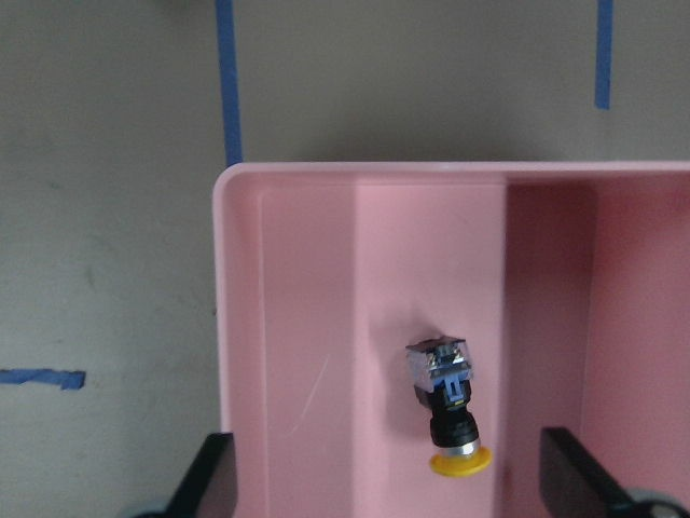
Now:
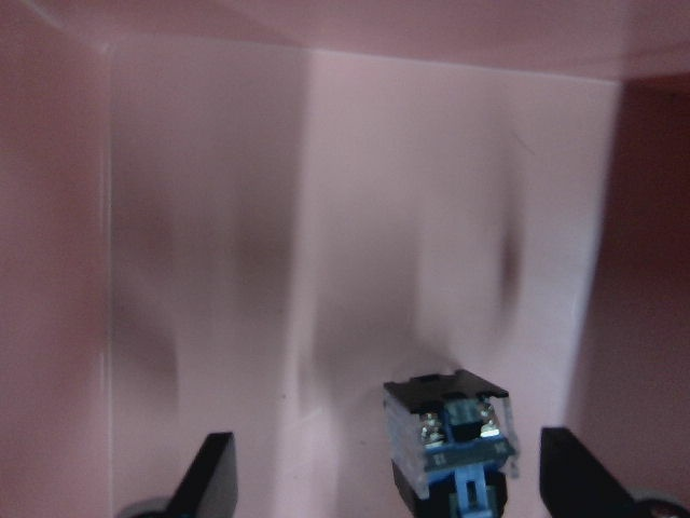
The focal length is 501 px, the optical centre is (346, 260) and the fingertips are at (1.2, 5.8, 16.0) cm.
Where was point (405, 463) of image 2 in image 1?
[420, 380]
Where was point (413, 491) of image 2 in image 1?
[425, 391]
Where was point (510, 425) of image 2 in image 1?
[468, 355]
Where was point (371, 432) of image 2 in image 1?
[401, 373]
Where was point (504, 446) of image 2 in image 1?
[465, 364]
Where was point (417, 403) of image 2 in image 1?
[424, 348]
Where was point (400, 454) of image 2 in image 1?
[417, 378]
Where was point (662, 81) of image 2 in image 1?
[524, 184]
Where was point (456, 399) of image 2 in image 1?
[441, 345]
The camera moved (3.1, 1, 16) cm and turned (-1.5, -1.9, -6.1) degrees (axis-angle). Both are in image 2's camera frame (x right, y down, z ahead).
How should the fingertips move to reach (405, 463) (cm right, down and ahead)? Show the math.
In image 1: (420, 380)
Lens distortion: small
Corrected for the turn = (420, 380) rotated by (1.5, 1.9, 6.1) degrees = (424, 375)
Parallax in y = 375 - 463 = -88 px
Pixels from centre = 375 - 260 = 115 px
Depth = (focal length * move down - pixels from centre * move ahead) / parallax = (501 * 1 - 115 * 16) / (-88) = (501 - 1840) / (-88) = -1339 / (-88) = 15.2 cm
Right of the camera = (x - centre x) * depth / focal length = (405 - 346) * 15.2 / 501 = 1.8 cm
Down from the camera = (y - centre y) * depth / focal length = (463 - 260) * 15.2 / 501 = 6.2 cm
From the fingertips = (right, down, depth) - fingertips = (1.8, 6.2, 15.2) - (1.2, 5.8, 16.0) = (0.6, 0.4, -0.8) cm
Between the fingers? yes
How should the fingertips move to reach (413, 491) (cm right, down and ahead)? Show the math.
In image 1: (425, 391)
Lens distortion: small
Corrected for the turn = (425, 391) rotated by (1.5, 1.9, 6.1) degrees = (428, 386)
Parallax in y = 386 - 491 = -105 px
Pixels from centre = 386 - 260 = 126 px
Depth = (focal length * move down - pixels from centre * move ahead) / parallax = (501 * 1 - 126 * 16) / (-105) = (501 - 2016) / (-105) = -1515 / (-105) = 14.4 cm
Right of the camera = (x - centre x) * depth / focal length = (413 - 346) * 14.4 / 501 = 1.9 cm
Down from the camera = (y - centre y) * depth / focal length = (491 - 260) * 14.4 / 501 = 6.6 cm
From the fingertips = (right, down, depth) - fingertips = (1.9, 6.6, 14.4) - (1.2, 5.8, 16.0) = (0.7, 0.8, -1.6) cm
Between the fingers? yes
